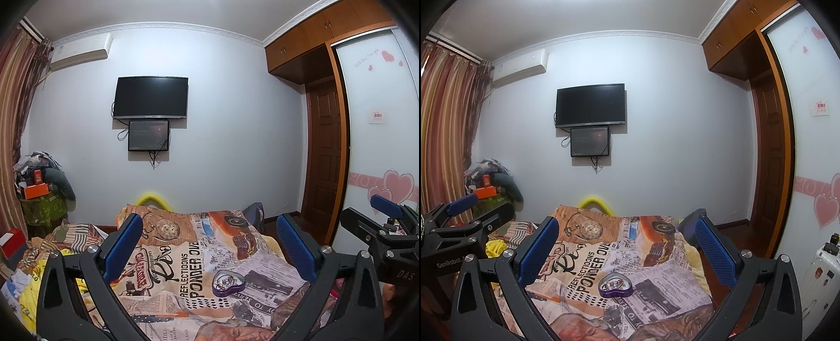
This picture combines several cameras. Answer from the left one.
How far does the bedspread at (183, 262) lie from the point of view of this shot? Reply in plain English.
Answer:
About 0.50 m.
depth check: the spot at pixel (233, 195) beyond the spot at pixel (141, 119)? Return a boolean.
Answer:
True
Determine the distance from the bedspread at (183, 262) to the spot at pixel (236, 56). Reply in plain English.
Answer:
Somewhere around 2.09 m.
Give me the range from the camera to the spot at pixel (171, 228). Reply in plain English.
Answer:
Looks like 0.78 m.
